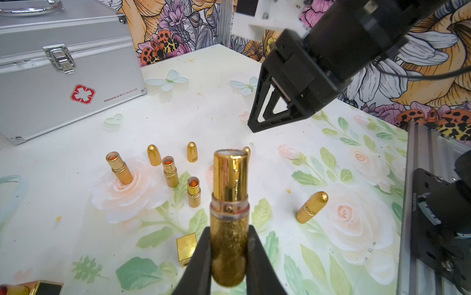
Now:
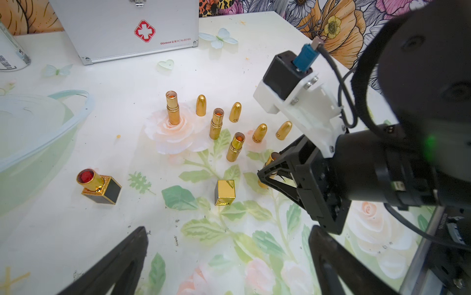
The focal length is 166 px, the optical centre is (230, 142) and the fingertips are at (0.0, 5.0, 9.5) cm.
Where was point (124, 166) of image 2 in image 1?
[66, 255]
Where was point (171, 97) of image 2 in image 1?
[113, 159]
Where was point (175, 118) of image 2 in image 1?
[125, 177]
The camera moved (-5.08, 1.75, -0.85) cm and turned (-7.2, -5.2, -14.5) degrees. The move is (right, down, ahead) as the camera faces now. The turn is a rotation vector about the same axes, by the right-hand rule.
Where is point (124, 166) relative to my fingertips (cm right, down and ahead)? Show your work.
Match in image 1: (66, 255)
Lens distortion: small
Corrected for the turn = (66, 255) rotated by (7.2, 5.2, 14.5) degrees = (84, 184)
Disparity in x = 84 − 124 = -40 px
Pixels from centre = 84 − 230 = -146 px
Depth = (focal length × move right − pixels from centre × move ahead) / disparity = (166 × (-5.08) − (-146) × (-0.85)) / (-40) = (-843.28 − 124.1) / (-40) = -967.38 / (-40) = 24.2 cm
Right of the camera ≈ -15.6 cm
Down from the camera ≈ 3.3 cm
Offset = (right, down, depth) − fingertips = (-15.6, 3.3, 24.2) − (0.0, 5.0, 9.5) = (-15.6, -1.7, 14.7) cm
If I closed now, would that point be between the fingertips? no
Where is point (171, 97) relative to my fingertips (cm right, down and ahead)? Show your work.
Match in image 1: (113, 159)
Lens distortion: small
Corrected for the turn = (113, 159) rotated by (7.2, 5.2, 14.5) degrees = (136, 111)
Disparity in x = 136 − 171 = -35 px
Pixels from centre = 136 − 230 = -94 px
Depth = (focal length × move right − pixels from centre × move ahead) / disparity = (166 × (-5.08) − (-94) × (-0.85)) / (-35) = (-843.28 − 79.9) / (-35) = -923.18 / (-35) = 26.4 cm
Right of the camera ≈ -9.4 cm
Down from the camera ≈ -6.6 cm
Offset = (right, down, depth) − fingertips = (-9.4, -6.6, 26.4) − (0.0, 5.0, 9.5) = (-9.4, -11.6, 16.9) cm
If I closed now, would that point be between the fingertips? no
